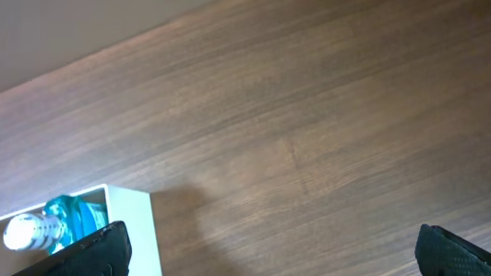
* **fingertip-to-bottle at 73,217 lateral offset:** Left: 22.0 cm
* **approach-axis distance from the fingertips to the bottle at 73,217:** 17.3 cm
